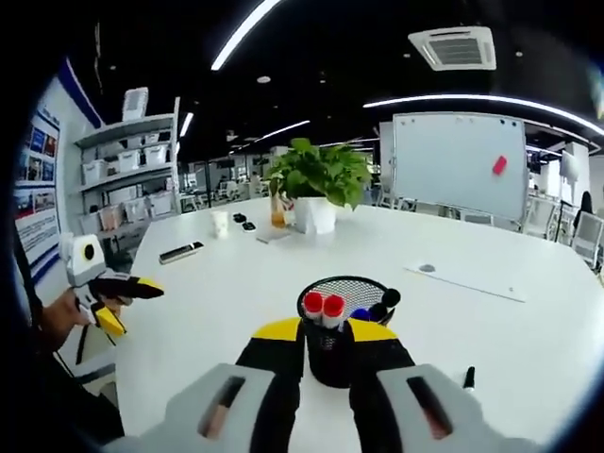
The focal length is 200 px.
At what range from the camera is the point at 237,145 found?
16.126 feet

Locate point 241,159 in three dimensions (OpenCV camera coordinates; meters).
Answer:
(-2.138, -2.060, 5.117)

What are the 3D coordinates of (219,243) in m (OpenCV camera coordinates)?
(-0.343, 0.042, 0.645)

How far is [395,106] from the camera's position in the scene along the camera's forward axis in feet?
11.90

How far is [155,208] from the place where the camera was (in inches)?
65.95

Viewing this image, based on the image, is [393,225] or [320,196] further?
[393,225]

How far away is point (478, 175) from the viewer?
81.3 centimetres

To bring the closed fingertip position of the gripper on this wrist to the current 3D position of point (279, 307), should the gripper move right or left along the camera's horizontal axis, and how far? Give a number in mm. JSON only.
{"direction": "left", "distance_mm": 73}

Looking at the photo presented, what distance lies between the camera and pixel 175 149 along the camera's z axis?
1600 mm

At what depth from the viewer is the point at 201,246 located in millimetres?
580

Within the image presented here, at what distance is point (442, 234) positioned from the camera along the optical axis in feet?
1.99

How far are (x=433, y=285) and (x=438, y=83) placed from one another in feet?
11.95

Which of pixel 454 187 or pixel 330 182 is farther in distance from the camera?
pixel 454 187

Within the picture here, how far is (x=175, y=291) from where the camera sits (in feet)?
1.13

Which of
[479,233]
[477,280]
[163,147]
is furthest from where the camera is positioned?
[163,147]

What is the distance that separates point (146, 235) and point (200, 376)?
1.07m

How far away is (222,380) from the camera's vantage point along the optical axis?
4.1cm

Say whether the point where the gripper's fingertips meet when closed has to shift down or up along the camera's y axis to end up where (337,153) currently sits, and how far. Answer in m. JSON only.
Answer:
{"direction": "up", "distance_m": 0.308}

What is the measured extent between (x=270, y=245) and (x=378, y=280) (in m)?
0.35

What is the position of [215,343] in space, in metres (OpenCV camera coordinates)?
(-0.144, 0.160, 0.224)

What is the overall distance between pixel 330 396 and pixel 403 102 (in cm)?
482.3

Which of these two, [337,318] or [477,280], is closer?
[337,318]

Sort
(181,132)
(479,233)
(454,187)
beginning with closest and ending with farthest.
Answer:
(479,233) → (454,187) → (181,132)

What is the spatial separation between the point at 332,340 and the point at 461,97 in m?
4.10

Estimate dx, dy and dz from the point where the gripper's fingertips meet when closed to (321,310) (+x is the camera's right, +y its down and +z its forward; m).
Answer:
(-0.008, 0.000, 0.003)

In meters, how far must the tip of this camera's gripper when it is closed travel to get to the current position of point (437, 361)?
0.18

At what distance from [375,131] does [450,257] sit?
205.62 inches
